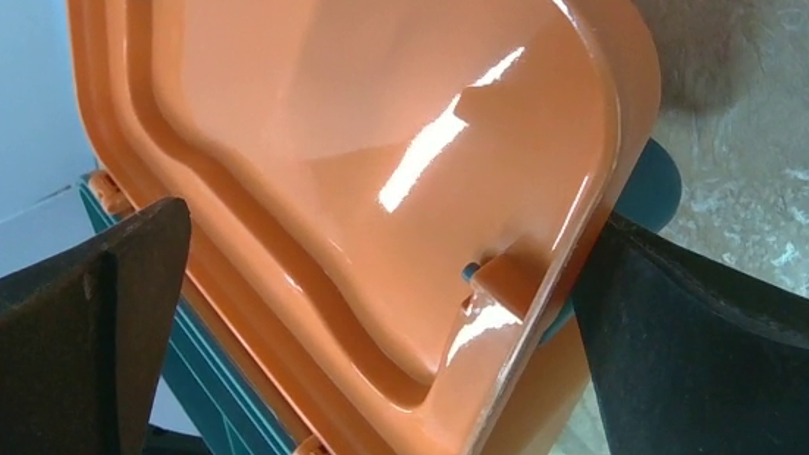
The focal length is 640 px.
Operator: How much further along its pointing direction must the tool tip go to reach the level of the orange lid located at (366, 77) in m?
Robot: 0.037 m.
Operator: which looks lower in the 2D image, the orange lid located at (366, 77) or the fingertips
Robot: The fingertips.
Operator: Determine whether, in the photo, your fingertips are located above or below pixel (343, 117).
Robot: Below.
